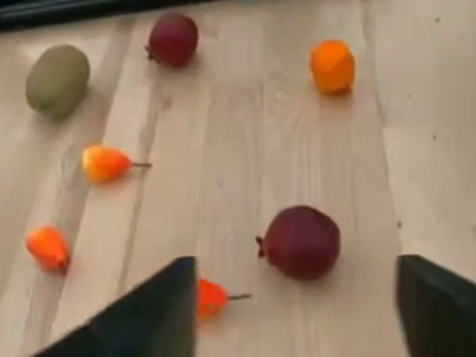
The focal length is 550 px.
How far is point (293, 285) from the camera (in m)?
0.35
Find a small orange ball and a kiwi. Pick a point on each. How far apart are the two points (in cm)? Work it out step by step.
Small orange ball: pixel (332, 56), depth ≈ 43.6 cm
Kiwi: pixel (59, 74), depth ≈ 48.7 cm
Gap across the image ≈ 23.6 cm
Depth gap = 48.7 - 43.6 = 5.1 cm
Straight-line distance = sqrt(gap across the image^2 + depth gap^2) = sqrt(23.6^2 + 5.1^2) = 24.1 cm
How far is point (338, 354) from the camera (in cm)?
31.7
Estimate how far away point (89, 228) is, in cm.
41.2
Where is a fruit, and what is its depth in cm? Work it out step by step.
Location: (301, 239)
Edge pixels: (272, 219), (332, 265)
Span in pixels = sqrt((332 - 272)^2 + (265 - 219)^2) = 76 px
True span ≈ 4.6 cm
Distance = focal length * true span / span in pixels = 550 * 4.6 / 76 = 33.3 cm
